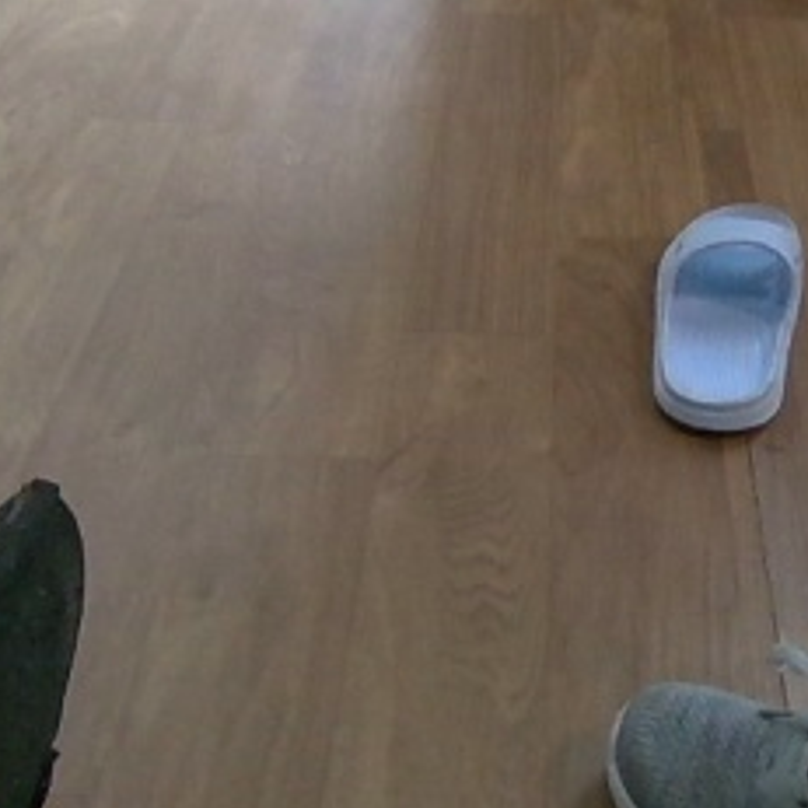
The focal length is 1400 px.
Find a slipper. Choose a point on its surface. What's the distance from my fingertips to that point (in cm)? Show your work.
Where the fingertips would meet: pixel (632, 534), depth ≈ 10.2 cm
Slipper: pixel (732, 274), depth ≈ 97.8 cm
Forward = object depth − fingertip depth = 97.8 − 10.2 = 87.6 cm
Right of the fingertips ≈ 14.7 cm
Down from the fingertips ≈ 0.3 cm
Straight-line distance = √(forward² + right² + down²) = √(87.6² + 14.7² + 0.3²) = 88.8 cm
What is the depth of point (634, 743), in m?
0.643
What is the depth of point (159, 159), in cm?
116.0
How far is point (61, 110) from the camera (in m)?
1.237
